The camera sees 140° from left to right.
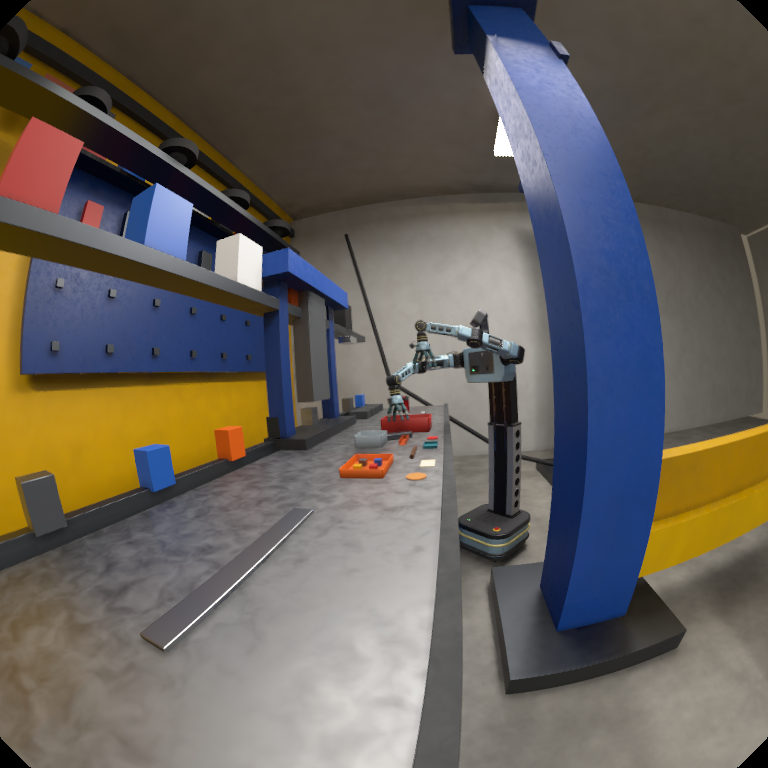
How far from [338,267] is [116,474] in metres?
4.26

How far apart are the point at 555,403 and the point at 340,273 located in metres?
4.33

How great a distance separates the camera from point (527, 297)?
4310 mm

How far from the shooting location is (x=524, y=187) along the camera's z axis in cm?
120.1

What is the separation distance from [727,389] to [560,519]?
642.8 cm

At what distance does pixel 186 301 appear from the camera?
2.52 meters

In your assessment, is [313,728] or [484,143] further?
[484,143]

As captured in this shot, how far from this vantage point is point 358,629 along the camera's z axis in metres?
0.34

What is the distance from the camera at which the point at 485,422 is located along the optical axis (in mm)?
4504

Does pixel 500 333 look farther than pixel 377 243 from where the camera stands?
No

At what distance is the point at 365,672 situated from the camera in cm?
26.1

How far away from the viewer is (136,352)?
6.392ft

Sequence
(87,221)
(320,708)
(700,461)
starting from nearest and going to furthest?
(320,708) → (700,461) → (87,221)

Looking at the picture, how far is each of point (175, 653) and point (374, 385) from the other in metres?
4.58

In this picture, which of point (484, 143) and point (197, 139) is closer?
point (197, 139)

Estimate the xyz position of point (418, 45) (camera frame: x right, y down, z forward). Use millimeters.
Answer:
(316, -3100, 1658)

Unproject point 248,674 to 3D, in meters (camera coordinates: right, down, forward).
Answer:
(-0.164, 0.352, 0.239)

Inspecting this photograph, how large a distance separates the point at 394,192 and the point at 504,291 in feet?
7.91

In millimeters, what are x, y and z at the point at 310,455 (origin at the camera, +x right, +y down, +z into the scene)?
(-348, 339, 1438)

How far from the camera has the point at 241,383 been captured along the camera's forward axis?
143.19 inches

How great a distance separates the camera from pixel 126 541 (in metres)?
0.51

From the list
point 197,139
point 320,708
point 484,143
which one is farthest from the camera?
point 484,143

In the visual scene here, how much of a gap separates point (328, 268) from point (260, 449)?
414.8 cm
